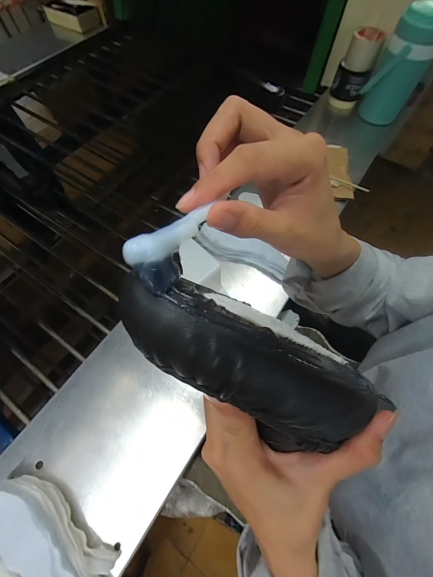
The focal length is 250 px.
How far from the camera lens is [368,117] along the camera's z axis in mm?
748

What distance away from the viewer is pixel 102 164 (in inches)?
41.26

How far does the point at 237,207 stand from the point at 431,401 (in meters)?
0.262

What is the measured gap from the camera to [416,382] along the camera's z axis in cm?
24.7

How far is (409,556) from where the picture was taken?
0.573 ft

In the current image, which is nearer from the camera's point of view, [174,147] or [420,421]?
[420,421]

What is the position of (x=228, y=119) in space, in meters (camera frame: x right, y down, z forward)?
(0.007, -0.097, 0.143)

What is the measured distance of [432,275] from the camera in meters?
0.277

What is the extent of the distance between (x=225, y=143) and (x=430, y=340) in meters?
0.303

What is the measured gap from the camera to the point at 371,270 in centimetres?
27.0

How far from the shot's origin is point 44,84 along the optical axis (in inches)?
35.19

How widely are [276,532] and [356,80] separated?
1027 mm

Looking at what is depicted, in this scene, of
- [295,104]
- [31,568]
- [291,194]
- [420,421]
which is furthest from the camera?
[295,104]

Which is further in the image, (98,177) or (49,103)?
(98,177)

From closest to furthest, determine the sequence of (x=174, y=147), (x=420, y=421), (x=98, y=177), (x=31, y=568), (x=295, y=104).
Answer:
(x=420, y=421) → (x=31, y=568) → (x=295, y=104) → (x=174, y=147) → (x=98, y=177)

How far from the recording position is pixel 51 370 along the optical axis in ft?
2.613

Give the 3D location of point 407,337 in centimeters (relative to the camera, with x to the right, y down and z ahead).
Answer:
(23.0, 5.9, 29.8)

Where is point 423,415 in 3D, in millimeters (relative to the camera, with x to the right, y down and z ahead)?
(196, 120, 235)

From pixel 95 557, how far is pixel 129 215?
1.179 m

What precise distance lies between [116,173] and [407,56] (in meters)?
1.025

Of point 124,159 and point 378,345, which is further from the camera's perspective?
point 124,159

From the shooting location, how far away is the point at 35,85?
880 mm

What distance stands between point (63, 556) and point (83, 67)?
1.388 metres
